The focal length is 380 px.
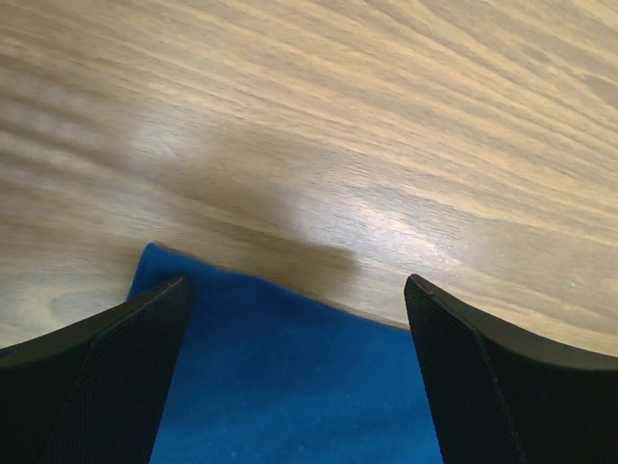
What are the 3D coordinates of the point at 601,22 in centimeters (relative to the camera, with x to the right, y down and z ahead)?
(14.8, -10.9, 19.1)

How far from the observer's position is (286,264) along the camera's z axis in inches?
6.47

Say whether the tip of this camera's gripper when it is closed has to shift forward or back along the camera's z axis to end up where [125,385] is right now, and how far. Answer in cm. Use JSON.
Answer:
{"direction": "back", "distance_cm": 5.2}

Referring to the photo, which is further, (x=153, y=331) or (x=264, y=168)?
(x=264, y=168)

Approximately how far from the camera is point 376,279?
0.18 m

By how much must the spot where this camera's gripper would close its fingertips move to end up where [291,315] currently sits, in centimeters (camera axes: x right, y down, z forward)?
(-0.3, 1.6, 1.8)

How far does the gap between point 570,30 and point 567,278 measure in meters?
0.13

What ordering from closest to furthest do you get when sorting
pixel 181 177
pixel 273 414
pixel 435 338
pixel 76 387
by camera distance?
pixel 76 387 < pixel 435 338 < pixel 181 177 < pixel 273 414

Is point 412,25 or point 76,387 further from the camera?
point 412,25

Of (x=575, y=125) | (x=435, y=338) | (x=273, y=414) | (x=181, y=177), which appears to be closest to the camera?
(x=435, y=338)

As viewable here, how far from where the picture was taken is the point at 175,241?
0.496 feet

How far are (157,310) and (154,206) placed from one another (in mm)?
48

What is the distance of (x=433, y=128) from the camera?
17.4cm

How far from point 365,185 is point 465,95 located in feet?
0.21

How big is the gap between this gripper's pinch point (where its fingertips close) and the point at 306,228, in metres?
0.03

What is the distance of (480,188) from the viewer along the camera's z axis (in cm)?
18.5

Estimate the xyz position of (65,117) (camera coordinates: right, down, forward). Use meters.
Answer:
(-0.089, -0.043, 0.135)

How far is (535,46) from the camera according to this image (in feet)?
0.60

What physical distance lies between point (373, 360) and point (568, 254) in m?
0.12

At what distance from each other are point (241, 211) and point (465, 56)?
12.5cm

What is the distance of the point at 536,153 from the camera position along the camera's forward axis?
191 millimetres

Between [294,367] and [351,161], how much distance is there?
0.315 ft

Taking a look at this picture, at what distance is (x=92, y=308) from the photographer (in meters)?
0.15

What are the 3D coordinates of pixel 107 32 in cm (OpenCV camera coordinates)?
(-7.4, -7.4, 13.5)

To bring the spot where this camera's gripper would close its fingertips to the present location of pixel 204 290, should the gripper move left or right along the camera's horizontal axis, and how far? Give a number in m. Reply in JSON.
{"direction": "left", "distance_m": 0.038}

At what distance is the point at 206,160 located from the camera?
0.492 feet

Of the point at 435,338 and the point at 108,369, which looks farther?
the point at 435,338
